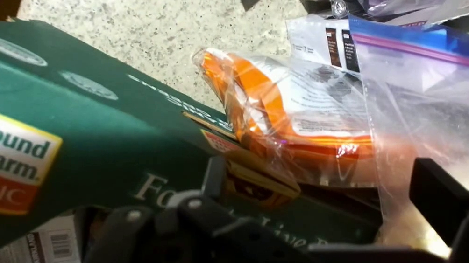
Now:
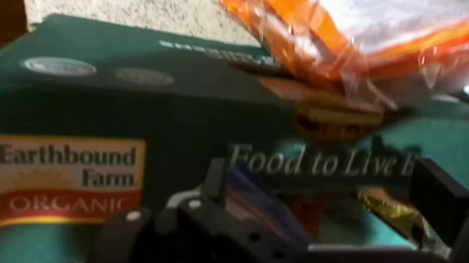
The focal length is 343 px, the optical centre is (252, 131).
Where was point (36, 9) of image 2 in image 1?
[28, 13]
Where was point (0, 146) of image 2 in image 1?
out of view
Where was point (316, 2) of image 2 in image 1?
[275, 84]
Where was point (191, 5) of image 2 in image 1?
[174, 58]
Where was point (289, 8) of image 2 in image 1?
[253, 83]
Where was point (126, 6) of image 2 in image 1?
[114, 39]
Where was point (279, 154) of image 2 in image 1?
hidden
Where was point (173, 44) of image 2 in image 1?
[139, 81]
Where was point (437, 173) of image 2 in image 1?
on the gripper
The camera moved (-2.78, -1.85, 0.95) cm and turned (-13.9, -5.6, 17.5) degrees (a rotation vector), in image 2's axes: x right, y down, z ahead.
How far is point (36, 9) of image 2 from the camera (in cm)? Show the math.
Match in image 1: (28, 13)
Lens distortion: small
Without the rotation = (28, 13) rotated by (13.9, 5.6, -17.5) degrees = (17, -3)
Disparity in x = 17 - 36 = -19 px
Pixels from centre = 17 - 252 = -235 px
Depth = (focal length × move right - pixels from centre × move ahead) / disparity = (343 × (-2.78) - (-235) × 0.95) / (-19) = (-953.54 - (-223.25)) / (-19) = -730.29 / (-19) = 38.4 cm
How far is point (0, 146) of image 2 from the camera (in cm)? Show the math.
Match in image 1: out of view, so can't triangulate
Depth by eye ≈ 16.3 cm
